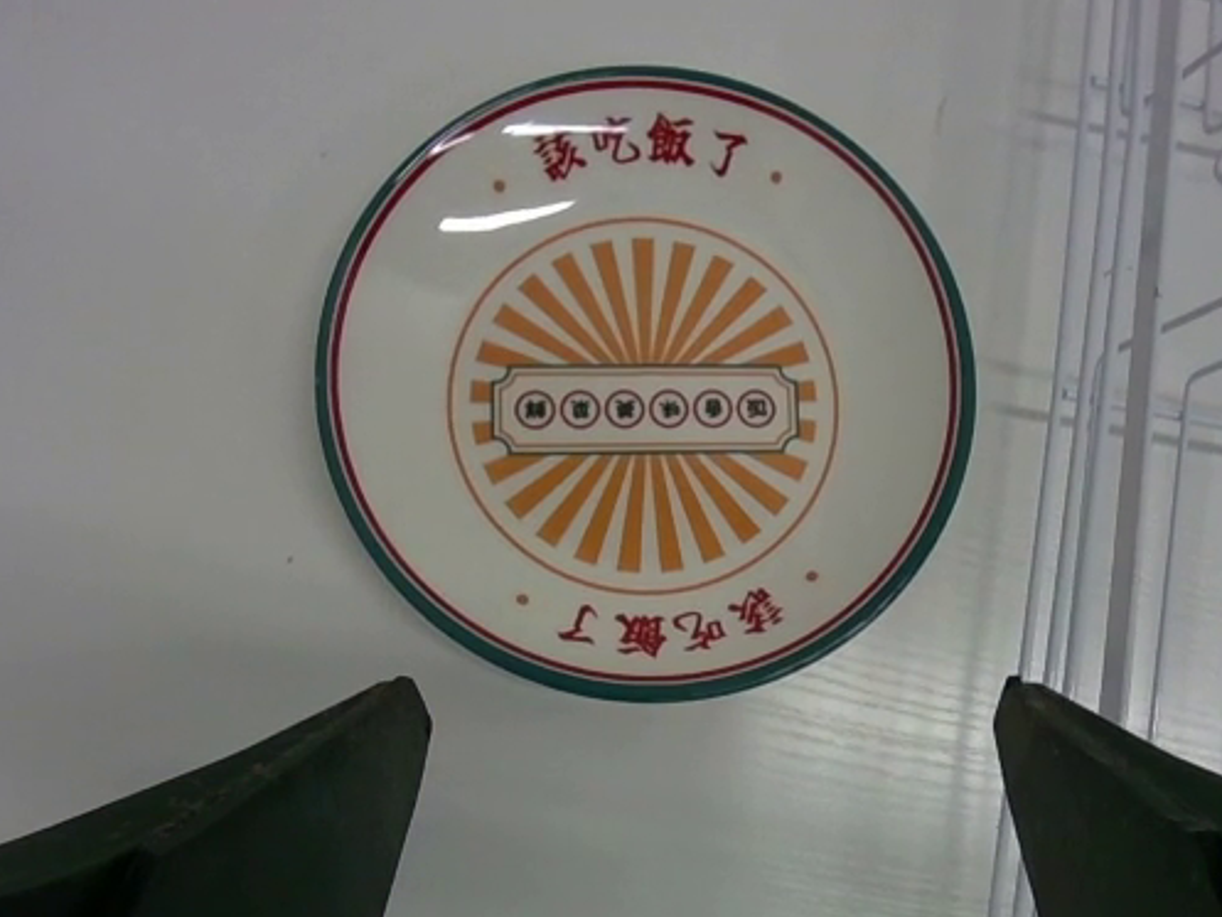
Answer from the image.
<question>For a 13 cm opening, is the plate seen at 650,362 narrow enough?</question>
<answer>No</answer>
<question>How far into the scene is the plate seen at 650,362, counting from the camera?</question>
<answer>0.309 m from the camera.</answer>
